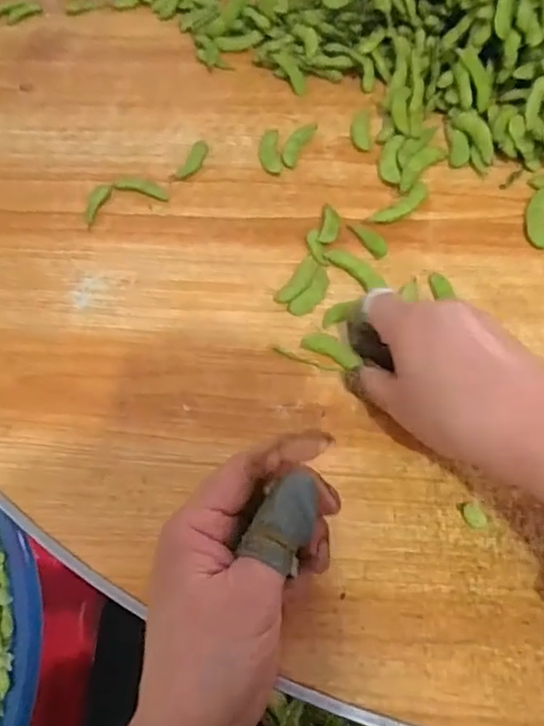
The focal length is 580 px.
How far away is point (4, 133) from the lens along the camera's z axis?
0.485 m

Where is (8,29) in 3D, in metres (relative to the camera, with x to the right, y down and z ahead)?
(-0.253, -0.321, 0.554)

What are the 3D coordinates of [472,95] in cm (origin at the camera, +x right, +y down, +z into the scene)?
(16.0, -21.3, 45.9)

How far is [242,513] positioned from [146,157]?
323 millimetres

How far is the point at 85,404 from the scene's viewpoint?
1.162 feet

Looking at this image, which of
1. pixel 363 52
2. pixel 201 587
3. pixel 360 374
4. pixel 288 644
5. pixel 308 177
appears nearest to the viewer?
pixel 201 587

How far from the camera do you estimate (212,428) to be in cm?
34.5

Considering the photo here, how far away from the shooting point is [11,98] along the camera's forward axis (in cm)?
50.8

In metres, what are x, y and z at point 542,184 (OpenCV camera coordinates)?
(0.202, -0.133, 0.431)

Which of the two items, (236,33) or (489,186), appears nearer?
(489,186)

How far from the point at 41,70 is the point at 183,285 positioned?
0.289 metres

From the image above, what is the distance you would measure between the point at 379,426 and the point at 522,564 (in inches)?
4.09

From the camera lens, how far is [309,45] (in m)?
0.496

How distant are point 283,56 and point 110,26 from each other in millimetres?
184

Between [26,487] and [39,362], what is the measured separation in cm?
8.4

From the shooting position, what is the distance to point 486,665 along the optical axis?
0.277 m

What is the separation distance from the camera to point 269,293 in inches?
15.49

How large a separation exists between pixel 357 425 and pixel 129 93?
14.35 inches

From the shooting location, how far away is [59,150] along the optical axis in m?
0.472

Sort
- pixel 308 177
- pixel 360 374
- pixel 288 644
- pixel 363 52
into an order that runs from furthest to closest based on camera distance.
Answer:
1. pixel 363 52
2. pixel 308 177
3. pixel 360 374
4. pixel 288 644

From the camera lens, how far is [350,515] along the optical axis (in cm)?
31.6

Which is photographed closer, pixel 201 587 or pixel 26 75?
pixel 201 587

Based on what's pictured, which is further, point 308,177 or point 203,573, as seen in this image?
point 308,177
